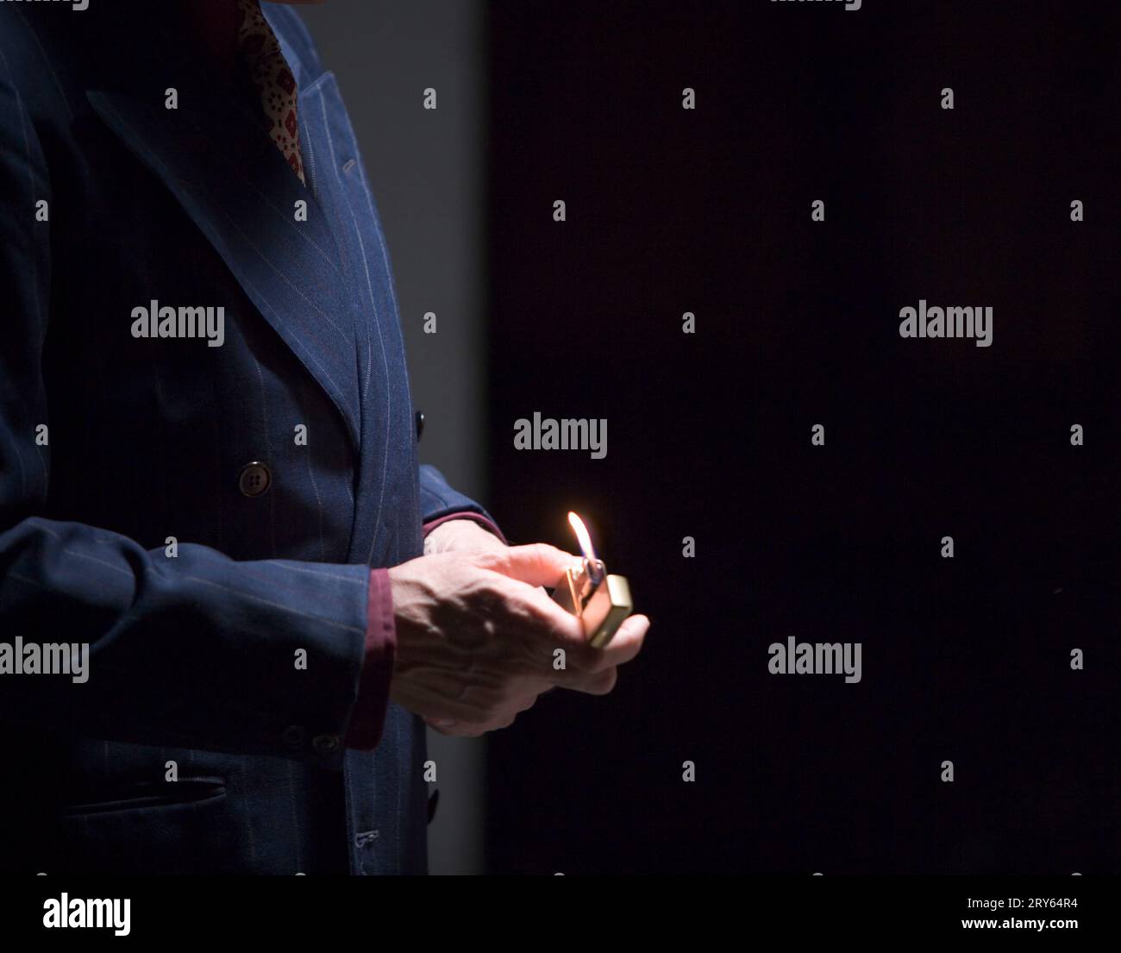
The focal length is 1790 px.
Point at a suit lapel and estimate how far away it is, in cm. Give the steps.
Position in the image: (247, 216)
Edge pixels: (150, 81), (359, 444)
Size in the image = sqrt((359 - 150)^2 + (444 - 81)^2) = 419 px
Real size ≈ 26.9 cm
Depth = focal length * real size / size in the image = 1790 * 26.9 / 419 = 114.9 cm
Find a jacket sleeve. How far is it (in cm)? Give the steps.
Position in the image: (444, 499)
Edge pixels: (421, 485), (496, 526)
Size in the image = sqrt((496 - 421)^2 + (526 - 485)^2) = 85 px
Real size ≈ 6.5 cm
Depth = focal length * real size / size in the image = 1790 * 6.5 / 85 = 136.9 cm
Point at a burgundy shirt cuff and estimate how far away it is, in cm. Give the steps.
Position in the image: (374, 666)
Edge pixels: (366, 749), (385, 570)
Size in the image = sqrt((385 - 366)^2 + (749 - 570)^2) = 180 px
Real size ≈ 11.1 cm
Depth = focal length * real size / size in the image = 1790 * 11.1 / 180 = 110.4 cm
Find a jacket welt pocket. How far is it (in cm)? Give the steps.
Position in the image: (152, 796)
Edge pixels: (62, 810), (224, 785)
Size in the image = sqrt((224 - 62)^2 + (810 - 785)^2) = 164 px
Real size ≈ 10.5 cm
Depth = focal length * real size / size in the image = 1790 * 10.5 / 164 = 114.6 cm
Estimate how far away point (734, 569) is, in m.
1.547
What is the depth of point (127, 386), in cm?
110.6
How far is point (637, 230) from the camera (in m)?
1.514
